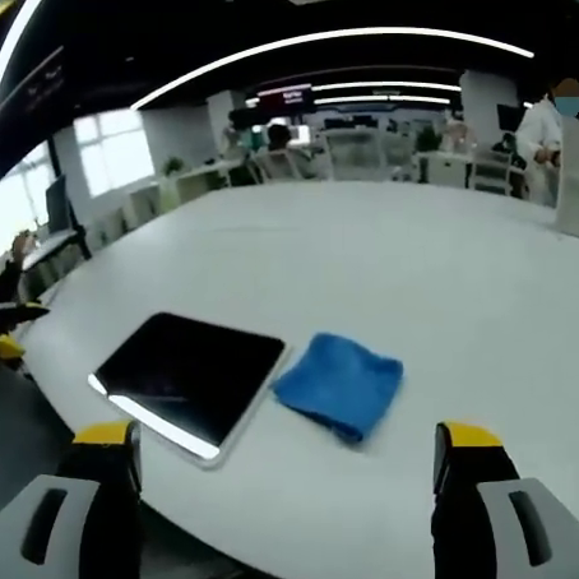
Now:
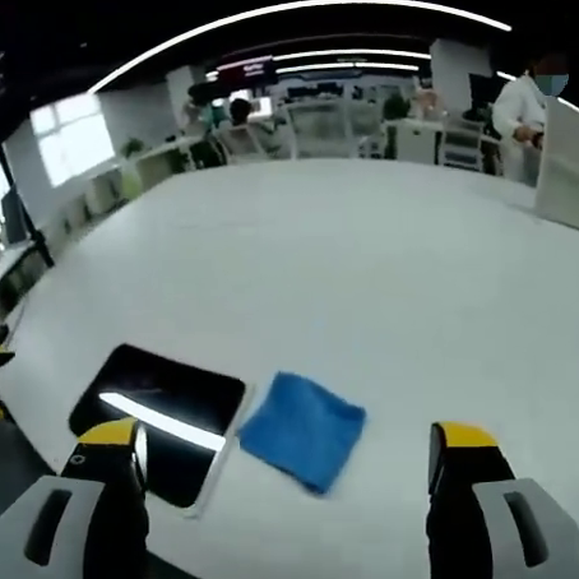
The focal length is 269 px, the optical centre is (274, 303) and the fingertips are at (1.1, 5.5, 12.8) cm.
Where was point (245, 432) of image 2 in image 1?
[280, 385]
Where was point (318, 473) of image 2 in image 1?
[356, 421]
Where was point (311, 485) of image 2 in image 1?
[349, 431]
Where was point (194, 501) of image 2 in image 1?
[217, 450]
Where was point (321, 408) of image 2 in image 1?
[358, 362]
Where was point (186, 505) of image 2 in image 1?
[207, 455]
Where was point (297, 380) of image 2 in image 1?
[335, 339]
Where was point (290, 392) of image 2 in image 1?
[328, 349]
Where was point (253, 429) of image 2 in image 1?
[289, 381]
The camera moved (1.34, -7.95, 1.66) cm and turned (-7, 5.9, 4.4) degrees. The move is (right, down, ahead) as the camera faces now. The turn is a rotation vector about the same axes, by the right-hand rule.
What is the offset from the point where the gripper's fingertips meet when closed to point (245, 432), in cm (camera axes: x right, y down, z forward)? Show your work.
In image 1: (280, 385)
Lens distortion: too large to triangulate
Estimated depth: about 24.3 cm
Right of the camera: about -2.9 cm
Down from the camera: about 12.8 cm
From the fingertips = (right, down, depth) - fingertips = (-2.9, 12.8, 24.3) - (1.1, 5.5, 12.8) = (-4.0, 7.3, 11.5) cm
Between the fingers? no
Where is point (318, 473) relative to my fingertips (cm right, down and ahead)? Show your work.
In image 1: (356, 421)
Lens distortion: too large to triangulate
Estimated depth: about 19.2 cm
Right of the camera: about 3.7 cm
Down from the camera: about 14.4 cm
From the fingertips = (right, down, depth) - fingertips = (3.7, 14.4, 19.2) - (1.1, 5.5, 12.8) = (2.6, 8.9, 6.4) cm
Between the fingers? no
